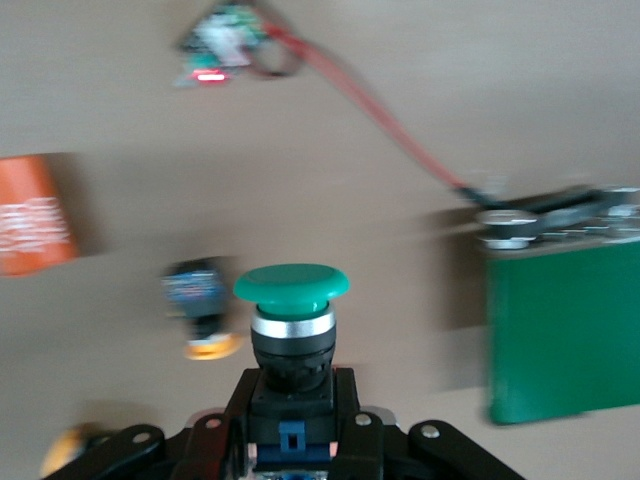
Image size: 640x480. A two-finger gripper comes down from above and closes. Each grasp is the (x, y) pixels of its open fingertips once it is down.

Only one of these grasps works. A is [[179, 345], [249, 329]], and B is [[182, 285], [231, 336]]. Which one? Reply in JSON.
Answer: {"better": "A", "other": "too_narrow"}

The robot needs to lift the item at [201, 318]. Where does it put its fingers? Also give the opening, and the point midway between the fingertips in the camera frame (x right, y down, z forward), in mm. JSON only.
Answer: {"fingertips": [[171, 315], [243, 307]], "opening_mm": 62, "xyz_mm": [-98, 57, 329]}

